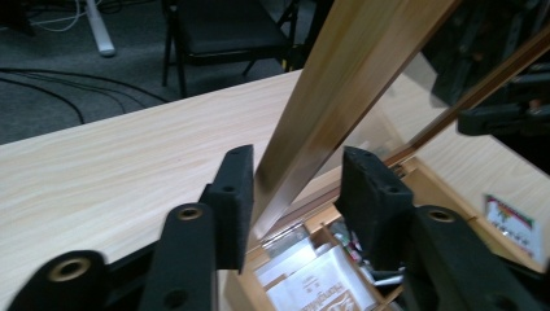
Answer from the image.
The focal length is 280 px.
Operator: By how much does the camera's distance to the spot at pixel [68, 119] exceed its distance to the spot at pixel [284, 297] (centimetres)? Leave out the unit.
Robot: 93.0
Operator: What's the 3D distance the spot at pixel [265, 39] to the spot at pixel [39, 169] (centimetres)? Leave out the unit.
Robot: 84.0
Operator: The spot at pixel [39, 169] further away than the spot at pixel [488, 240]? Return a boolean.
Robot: True
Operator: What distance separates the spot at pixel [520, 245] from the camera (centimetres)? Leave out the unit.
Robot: 33.7
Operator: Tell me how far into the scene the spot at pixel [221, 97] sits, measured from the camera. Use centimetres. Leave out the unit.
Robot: 42.2
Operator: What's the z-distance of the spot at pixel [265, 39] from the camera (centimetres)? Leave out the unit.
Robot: 98.7
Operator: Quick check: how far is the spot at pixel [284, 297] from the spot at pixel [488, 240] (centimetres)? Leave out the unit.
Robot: 19.9
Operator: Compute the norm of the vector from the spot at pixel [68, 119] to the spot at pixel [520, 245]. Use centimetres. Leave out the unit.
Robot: 140.0
